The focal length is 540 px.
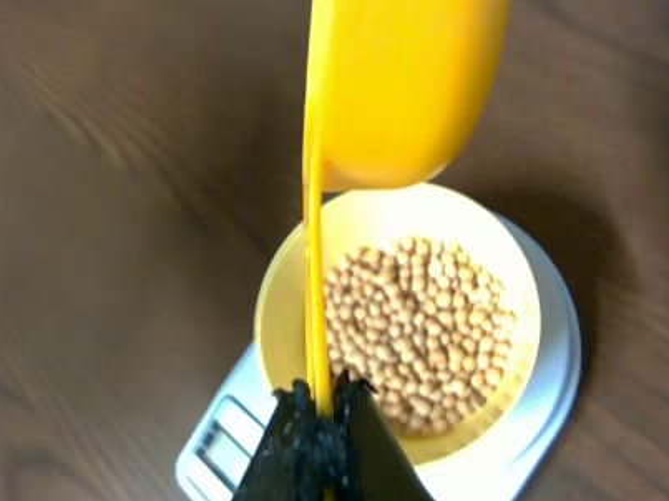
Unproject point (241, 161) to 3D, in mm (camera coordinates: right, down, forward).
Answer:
(-67, -64, 382)

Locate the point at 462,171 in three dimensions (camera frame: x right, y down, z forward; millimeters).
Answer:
(74, -46, 320)

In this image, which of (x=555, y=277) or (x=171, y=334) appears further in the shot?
(x=171, y=334)

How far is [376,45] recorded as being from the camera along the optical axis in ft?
0.30

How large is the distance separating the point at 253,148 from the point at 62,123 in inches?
8.28

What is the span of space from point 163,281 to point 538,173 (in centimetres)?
25.3

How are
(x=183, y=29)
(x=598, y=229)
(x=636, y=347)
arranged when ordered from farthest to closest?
(x=183, y=29) > (x=598, y=229) > (x=636, y=347)

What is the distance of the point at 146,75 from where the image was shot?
0.45 meters

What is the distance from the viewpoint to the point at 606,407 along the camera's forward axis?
25.9 cm

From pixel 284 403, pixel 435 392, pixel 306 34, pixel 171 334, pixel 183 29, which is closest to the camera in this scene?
pixel 284 403

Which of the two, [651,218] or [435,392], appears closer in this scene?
[435,392]

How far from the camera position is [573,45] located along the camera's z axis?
31.9 centimetres

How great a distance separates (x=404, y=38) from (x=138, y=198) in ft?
1.17

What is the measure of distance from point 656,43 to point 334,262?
0.22 m

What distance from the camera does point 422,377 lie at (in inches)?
9.60

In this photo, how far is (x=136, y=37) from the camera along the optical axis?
468 mm

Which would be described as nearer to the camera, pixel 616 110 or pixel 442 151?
pixel 442 151

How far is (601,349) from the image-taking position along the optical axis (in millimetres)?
266

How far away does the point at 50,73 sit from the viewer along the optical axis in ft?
1.63

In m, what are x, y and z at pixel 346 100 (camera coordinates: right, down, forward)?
(0.002, -0.026, 0.095)

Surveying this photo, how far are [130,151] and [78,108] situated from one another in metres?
0.09

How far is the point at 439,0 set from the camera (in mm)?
91

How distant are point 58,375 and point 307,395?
36.0 cm
